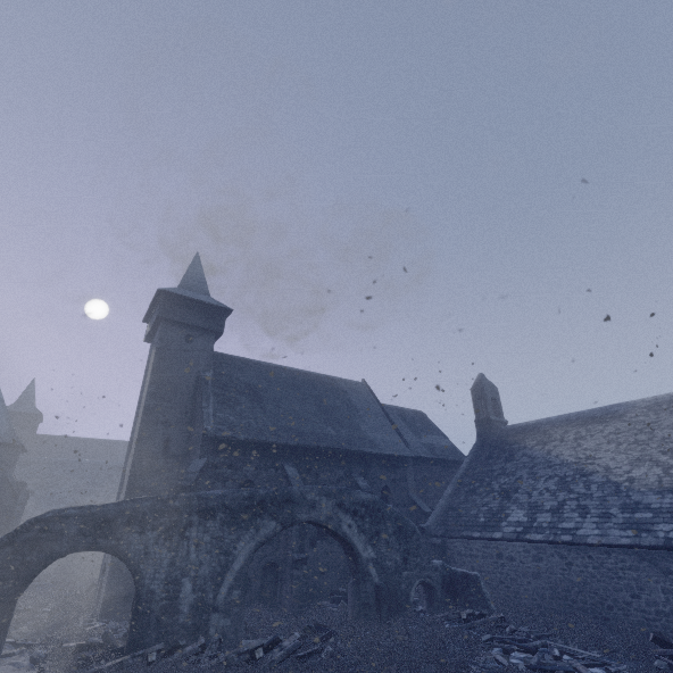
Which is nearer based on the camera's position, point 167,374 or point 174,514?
point 174,514

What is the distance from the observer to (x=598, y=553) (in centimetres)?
1371

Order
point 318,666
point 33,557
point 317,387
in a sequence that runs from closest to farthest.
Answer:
point 318,666 → point 33,557 → point 317,387

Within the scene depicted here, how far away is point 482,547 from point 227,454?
42.4 ft

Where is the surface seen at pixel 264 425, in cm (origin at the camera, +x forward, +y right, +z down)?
(1905, -384, 481)

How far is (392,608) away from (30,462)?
37556 millimetres

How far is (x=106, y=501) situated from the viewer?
33076mm

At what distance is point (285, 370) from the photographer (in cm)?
2527

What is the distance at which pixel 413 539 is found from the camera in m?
15.4

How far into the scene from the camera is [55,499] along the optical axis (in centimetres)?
3124

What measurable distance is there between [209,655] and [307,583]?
7.86 meters

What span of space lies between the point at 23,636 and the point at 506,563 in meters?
19.0

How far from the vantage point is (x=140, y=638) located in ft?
32.5

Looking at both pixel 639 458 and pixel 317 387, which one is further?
pixel 317 387

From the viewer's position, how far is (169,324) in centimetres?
2039

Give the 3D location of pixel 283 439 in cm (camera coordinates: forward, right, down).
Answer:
(1854, -275, 539)

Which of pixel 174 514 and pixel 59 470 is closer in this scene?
pixel 174 514

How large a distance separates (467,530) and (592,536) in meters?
5.75

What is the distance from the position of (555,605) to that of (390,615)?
6.64m

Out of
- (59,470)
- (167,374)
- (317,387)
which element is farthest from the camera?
(59,470)

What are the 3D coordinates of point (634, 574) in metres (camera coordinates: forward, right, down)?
(12.73, 10.37, 8.36)

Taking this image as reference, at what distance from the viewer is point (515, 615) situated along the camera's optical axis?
14.2 m

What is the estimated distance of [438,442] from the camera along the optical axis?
27192 millimetres
